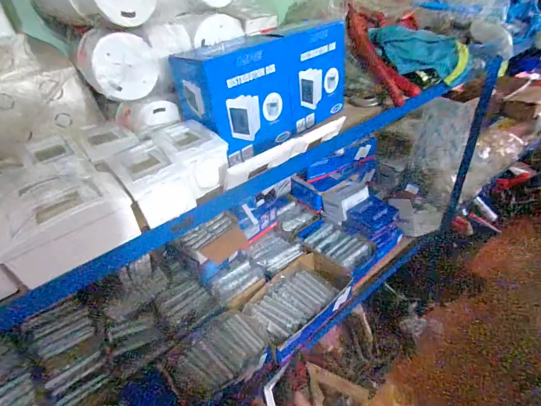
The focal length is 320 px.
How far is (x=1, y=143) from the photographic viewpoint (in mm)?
501

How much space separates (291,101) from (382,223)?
592mm

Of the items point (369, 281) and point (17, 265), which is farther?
point (369, 281)

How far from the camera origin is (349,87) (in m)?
0.727

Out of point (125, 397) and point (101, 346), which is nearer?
point (125, 397)

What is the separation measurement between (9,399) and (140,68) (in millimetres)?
789

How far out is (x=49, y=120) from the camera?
20.91 inches

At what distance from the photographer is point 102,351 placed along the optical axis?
79.3 cm

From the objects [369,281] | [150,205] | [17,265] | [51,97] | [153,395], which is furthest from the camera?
[369,281]

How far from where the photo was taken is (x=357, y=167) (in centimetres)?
119.4

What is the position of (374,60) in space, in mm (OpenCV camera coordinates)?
(230, -315, 712)

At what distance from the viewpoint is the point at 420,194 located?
110.5 centimetres

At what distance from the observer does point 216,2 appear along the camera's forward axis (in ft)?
1.781

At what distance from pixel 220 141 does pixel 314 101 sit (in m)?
0.236

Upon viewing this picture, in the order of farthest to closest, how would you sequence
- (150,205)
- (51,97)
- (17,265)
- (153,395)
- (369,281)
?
1. (369,281)
2. (153,395)
3. (51,97)
4. (150,205)
5. (17,265)

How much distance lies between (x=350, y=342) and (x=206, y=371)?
779mm

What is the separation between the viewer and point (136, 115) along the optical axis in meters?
0.526

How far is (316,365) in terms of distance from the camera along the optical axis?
4.112ft

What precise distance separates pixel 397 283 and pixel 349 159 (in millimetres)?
654

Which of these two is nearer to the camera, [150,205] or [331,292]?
[150,205]

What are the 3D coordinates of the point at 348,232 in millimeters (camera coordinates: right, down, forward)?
(249, 94, 1035)

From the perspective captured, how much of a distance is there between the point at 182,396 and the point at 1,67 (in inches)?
27.05

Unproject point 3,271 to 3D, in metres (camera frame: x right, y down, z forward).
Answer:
(-0.262, 0.067, 0.317)
